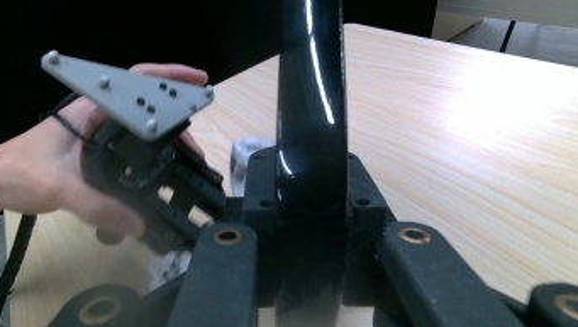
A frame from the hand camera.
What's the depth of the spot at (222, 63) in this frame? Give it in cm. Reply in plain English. The z-distance from the camera to the spot at (222, 63) is 104.0 centimeters.
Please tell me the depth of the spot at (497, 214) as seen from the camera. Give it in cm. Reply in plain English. The spot at (497, 214) is at a depth of 29.3 centimeters.
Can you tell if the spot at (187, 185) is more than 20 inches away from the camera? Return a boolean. False
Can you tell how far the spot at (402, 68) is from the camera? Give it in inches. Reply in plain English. In this image, the depth of the spot at (402, 68) is roughly 19.7 inches.
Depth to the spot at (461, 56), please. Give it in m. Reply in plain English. Along the camera's viewing axis, the spot at (461, 56) is 0.497 meters out.
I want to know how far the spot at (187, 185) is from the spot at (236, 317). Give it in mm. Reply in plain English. In the real scene, the spot at (187, 185) and the spot at (236, 317) are separated by 217 millimeters, point to point.
